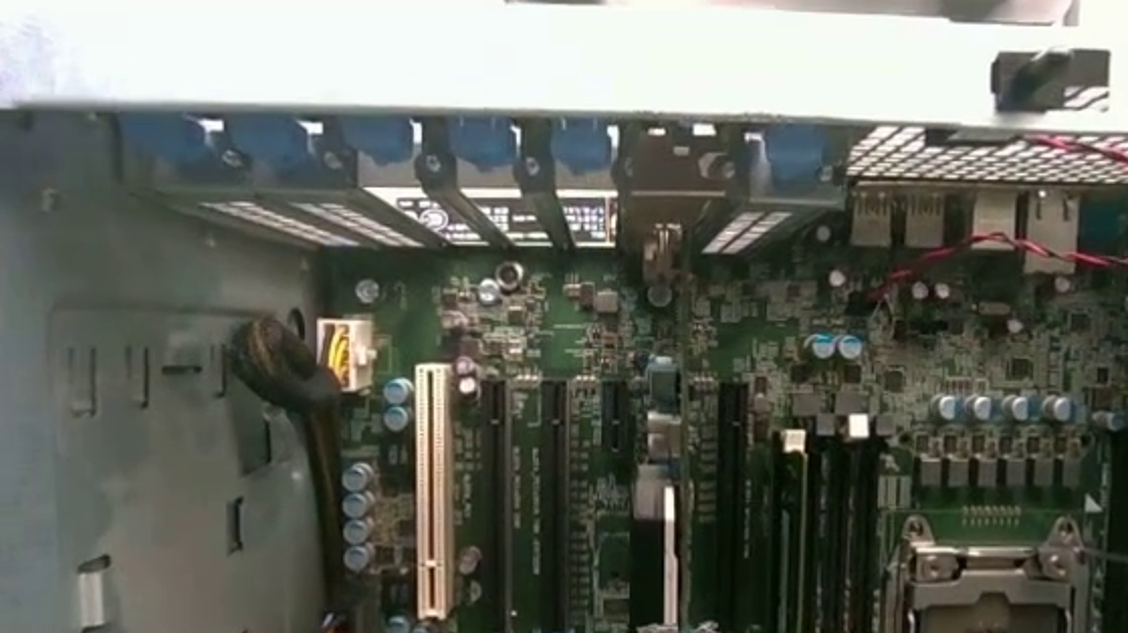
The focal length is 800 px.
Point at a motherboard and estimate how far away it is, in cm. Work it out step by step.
Position in the image: (822, 452)
Edge pixels: (343, 459), (1113, 495)
Apparent span = √((1113 - 343)² + (495 - 459)²) = 771 px
Real span ≈ 27.6 cm
Distance = focal length · real span / apparent span = 800 · 27.6 / 771 = 28.6 cm
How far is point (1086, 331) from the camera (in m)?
0.282
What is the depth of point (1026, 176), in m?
0.234
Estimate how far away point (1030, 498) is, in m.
0.286
